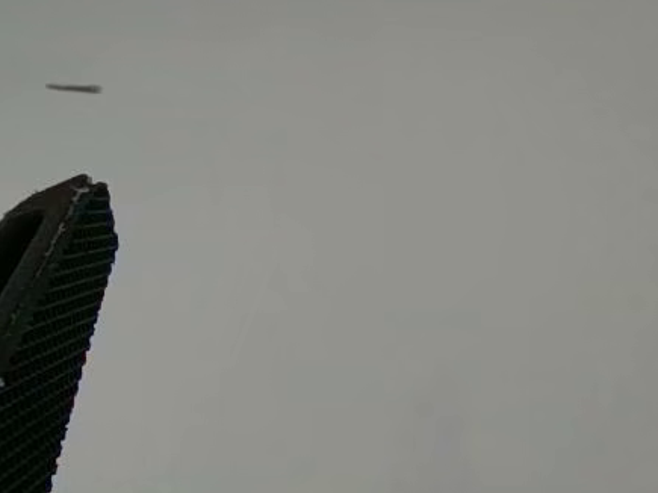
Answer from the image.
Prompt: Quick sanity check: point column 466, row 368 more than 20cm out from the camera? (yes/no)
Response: yes

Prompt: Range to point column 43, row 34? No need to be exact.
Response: 45cm

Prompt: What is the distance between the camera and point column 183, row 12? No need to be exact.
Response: 46cm

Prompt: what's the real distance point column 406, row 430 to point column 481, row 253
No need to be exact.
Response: 8cm

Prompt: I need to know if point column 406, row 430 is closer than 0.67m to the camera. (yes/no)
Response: yes

